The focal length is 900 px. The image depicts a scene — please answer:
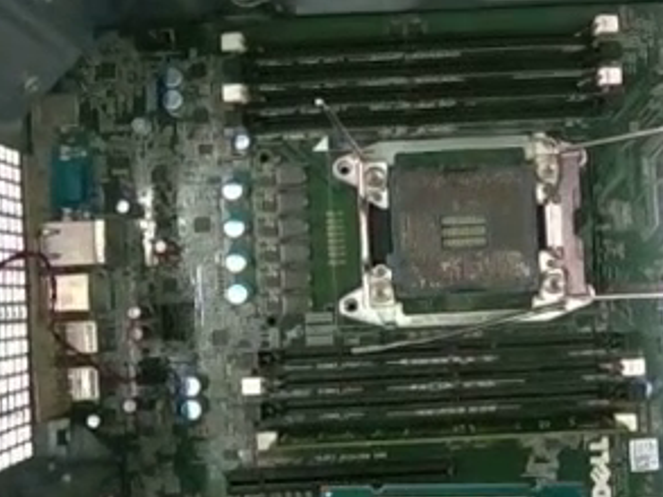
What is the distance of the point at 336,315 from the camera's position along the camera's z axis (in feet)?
1.198

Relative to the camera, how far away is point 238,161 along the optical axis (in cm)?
37.1

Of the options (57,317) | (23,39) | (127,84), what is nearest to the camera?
(23,39)

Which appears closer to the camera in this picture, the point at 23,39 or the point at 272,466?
the point at 23,39

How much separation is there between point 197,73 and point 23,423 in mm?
153

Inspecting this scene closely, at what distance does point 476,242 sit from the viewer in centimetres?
36.0

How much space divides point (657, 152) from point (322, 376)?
16.5 centimetres

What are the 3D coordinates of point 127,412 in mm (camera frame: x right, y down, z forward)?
(-81, 66, 366)

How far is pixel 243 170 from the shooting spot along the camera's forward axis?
1.216 ft

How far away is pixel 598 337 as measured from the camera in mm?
353

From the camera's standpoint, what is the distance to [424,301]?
361 millimetres

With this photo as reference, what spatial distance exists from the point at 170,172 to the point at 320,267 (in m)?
0.073

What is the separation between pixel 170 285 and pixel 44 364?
0.189 ft

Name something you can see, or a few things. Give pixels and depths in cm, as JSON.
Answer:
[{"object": "dark socket", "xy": [460, 227], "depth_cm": 36.1}]

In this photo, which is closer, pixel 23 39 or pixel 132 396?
pixel 23 39

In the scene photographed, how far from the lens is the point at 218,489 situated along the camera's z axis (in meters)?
0.365

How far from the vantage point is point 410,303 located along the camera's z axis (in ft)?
1.186

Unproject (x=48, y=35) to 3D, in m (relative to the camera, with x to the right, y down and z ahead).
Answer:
(-0.092, -0.070, 0.302)
